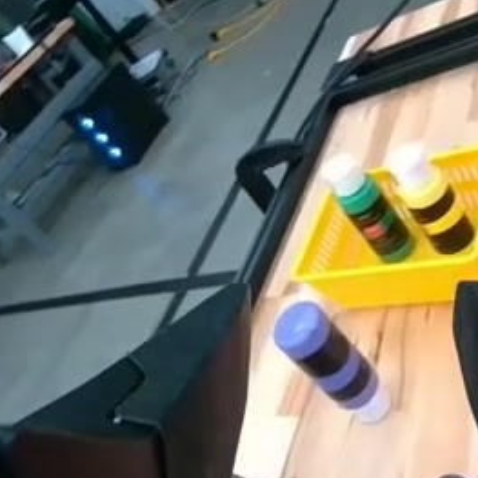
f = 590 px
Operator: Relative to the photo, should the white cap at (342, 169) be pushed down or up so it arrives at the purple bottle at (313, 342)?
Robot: Down.
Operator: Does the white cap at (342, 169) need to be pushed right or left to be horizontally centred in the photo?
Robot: Left.
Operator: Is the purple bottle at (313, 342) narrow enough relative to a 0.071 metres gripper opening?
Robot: Yes.
